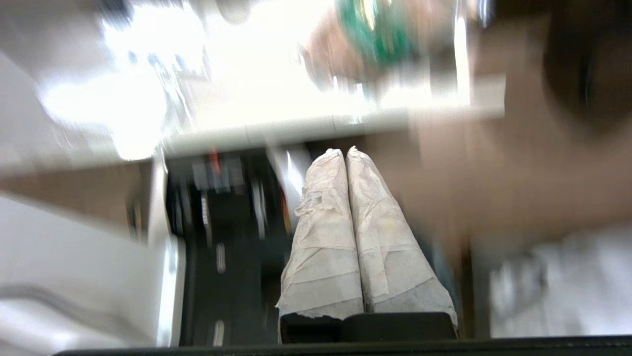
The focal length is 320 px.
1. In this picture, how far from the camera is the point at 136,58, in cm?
61 centimetres
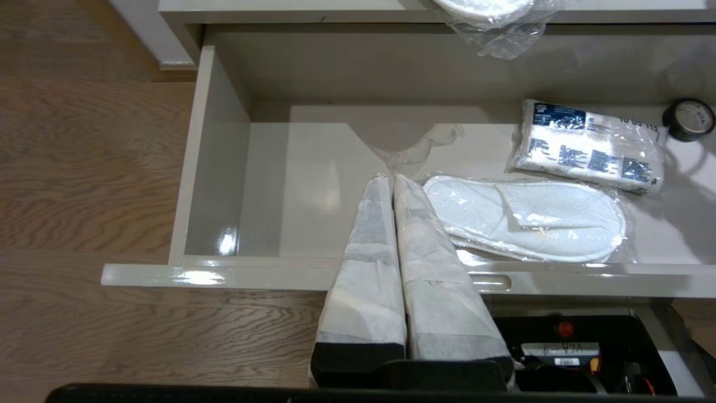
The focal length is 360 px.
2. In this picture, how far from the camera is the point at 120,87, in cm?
113 centimetres
